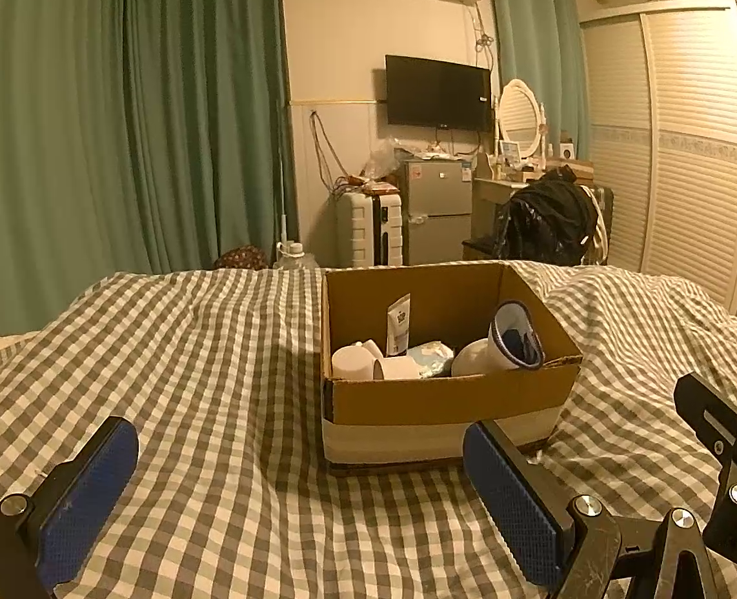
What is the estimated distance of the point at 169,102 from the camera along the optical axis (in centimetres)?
182.7

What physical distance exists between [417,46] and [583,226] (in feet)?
5.002

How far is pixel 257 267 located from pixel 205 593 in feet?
7.100

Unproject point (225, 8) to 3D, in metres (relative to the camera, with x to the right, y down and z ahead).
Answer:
(-0.740, -1.714, 1.745)

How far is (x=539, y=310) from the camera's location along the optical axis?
0.371 meters

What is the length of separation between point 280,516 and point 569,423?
265 mm

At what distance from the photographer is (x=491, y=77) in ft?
7.435

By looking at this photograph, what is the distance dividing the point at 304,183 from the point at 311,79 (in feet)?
2.065

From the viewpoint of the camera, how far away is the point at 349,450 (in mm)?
298

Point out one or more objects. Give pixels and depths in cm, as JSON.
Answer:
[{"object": "small fridge", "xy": [435, 211], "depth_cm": 204.9}, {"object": "bed stand green curtains", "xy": [121, 124], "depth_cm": 165.1}, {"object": "pale packet", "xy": [428, 351], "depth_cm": 43.5}, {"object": "white tube", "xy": [398, 323], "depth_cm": 35.3}, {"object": "checked bed cover", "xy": [199, 383], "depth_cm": 35.4}, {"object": "brown cardboard box", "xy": [451, 400], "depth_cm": 27.9}]

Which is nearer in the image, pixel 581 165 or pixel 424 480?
pixel 424 480

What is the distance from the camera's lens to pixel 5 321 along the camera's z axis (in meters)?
0.641

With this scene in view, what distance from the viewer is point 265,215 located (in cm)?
226.4

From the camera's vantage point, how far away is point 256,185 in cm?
220.7

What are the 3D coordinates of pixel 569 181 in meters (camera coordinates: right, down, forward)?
(0.877, -0.493, 1.495)

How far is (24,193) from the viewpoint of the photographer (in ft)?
2.480

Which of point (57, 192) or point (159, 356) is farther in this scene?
point (57, 192)

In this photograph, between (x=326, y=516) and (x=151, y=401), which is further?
(x=151, y=401)
